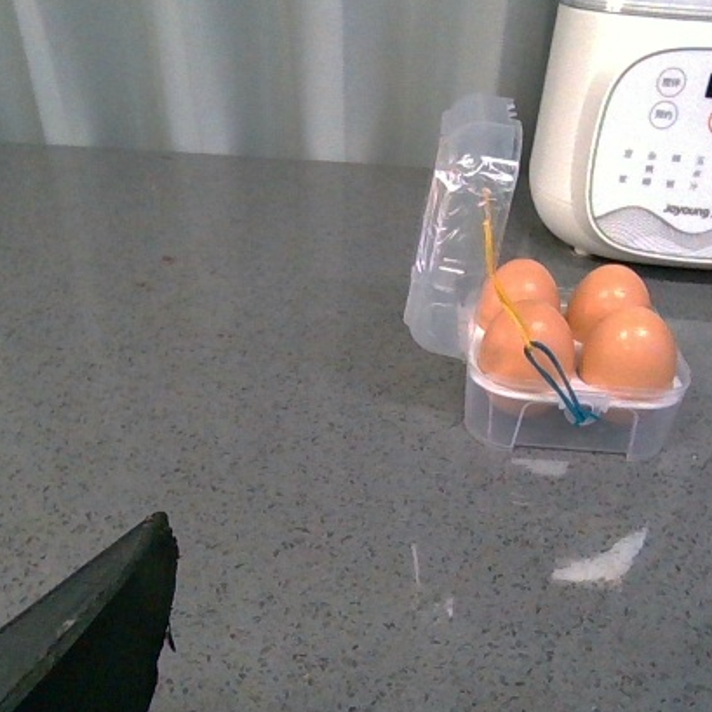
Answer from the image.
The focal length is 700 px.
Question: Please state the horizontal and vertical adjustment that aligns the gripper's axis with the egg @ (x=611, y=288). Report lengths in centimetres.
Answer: 9.6 cm to the right, then 5.4 cm down

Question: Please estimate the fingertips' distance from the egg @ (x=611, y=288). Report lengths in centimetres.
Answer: 26.3 cm

